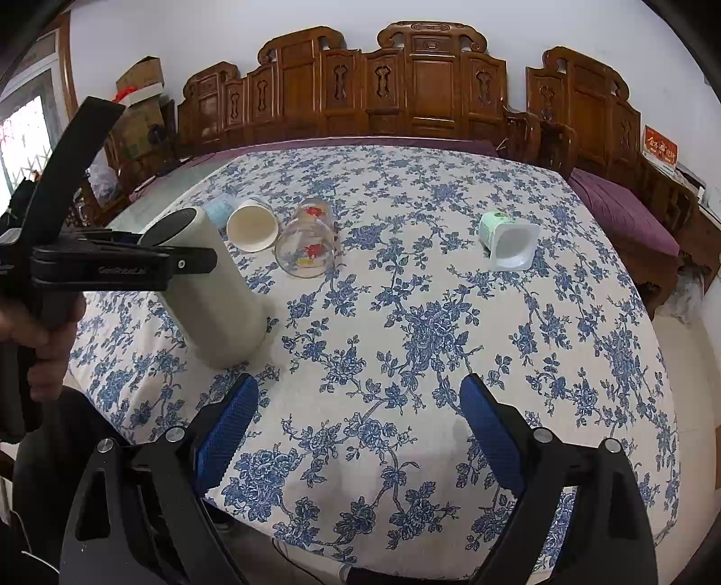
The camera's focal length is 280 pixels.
For the spot at (468, 459) versus the spot at (185, 407), the deeper object is the spot at (185, 407).
Measured from the camera, the farther of the spot at (563, 342) and the spot at (344, 123) is the spot at (344, 123).
The distance from the spot at (306, 307) to the spot at (484, 168) is fifty-three centimetres.
The estimated depth of the spot at (484, 168) from the camera is fifty-four centimetres.
From the viewpoint of this photo, the spot at (424, 484) is sixteen centimetres away.
